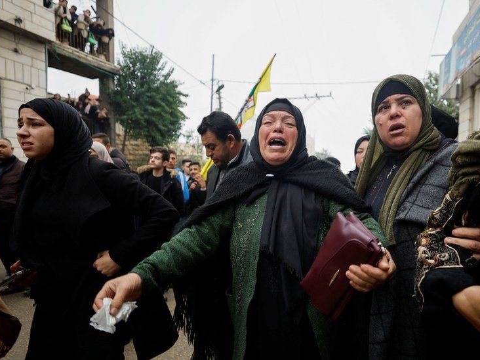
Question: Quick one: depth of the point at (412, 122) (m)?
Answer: 1.30

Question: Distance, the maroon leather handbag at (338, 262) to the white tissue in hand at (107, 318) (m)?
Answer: 0.63

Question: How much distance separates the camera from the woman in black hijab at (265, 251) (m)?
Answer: 1.21

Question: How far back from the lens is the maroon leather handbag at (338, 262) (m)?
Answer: 1.02

